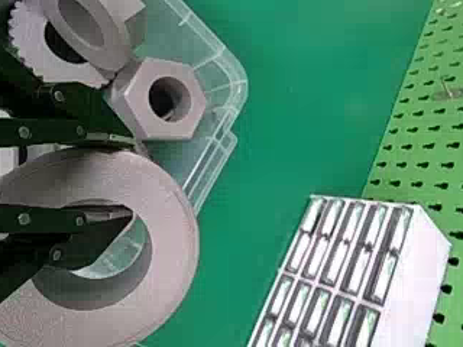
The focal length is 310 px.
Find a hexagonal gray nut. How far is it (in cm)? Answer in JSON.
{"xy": [158, 91], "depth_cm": 39.9}
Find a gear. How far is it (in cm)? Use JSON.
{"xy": [55, 70], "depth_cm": 32.1}
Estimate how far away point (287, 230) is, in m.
0.61
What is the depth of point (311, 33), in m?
0.64
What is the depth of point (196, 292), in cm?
49.3
